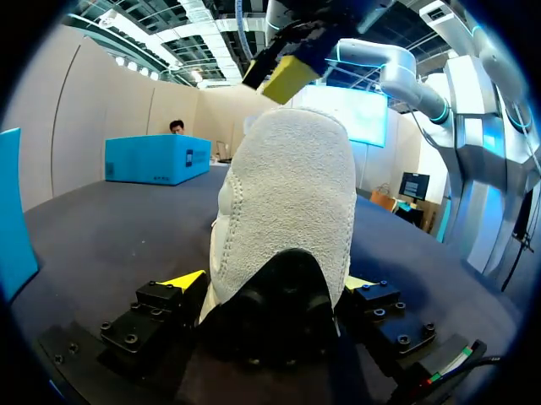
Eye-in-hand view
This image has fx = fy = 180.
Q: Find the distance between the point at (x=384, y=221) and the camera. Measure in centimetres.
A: 36.3 centimetres.
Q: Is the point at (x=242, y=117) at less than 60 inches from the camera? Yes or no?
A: No.
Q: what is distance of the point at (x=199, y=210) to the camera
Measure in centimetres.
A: 29.2 centimetres.
